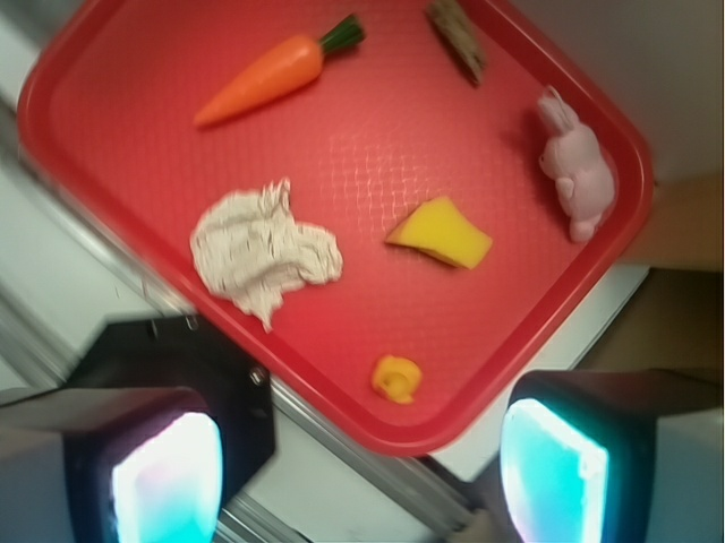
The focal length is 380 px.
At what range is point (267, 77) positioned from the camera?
0.812 feet

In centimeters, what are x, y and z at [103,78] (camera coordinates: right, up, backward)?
(-17.6, 14.5, -25.7)

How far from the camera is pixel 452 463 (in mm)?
284

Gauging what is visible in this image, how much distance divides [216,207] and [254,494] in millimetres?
217

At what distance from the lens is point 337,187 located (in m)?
0.269

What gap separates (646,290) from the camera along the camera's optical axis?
27.7 centimetres

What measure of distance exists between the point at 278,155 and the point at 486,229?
0.161 metres

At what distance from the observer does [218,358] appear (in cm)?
26.4

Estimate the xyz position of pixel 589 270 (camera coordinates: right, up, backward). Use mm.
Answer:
(180, 5, -266)

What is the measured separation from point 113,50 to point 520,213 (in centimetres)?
32.4

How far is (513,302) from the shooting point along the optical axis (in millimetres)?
277

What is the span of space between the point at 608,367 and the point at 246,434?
275 mm

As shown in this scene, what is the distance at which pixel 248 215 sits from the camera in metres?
0.255

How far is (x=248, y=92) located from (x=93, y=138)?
121 mm

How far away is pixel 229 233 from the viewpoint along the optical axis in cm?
25.6

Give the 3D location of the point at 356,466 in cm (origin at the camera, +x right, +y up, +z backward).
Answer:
(0.9, -14.4, -28.0)

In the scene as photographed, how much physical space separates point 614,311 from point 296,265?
25.3 cm

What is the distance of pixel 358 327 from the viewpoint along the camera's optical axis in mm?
276
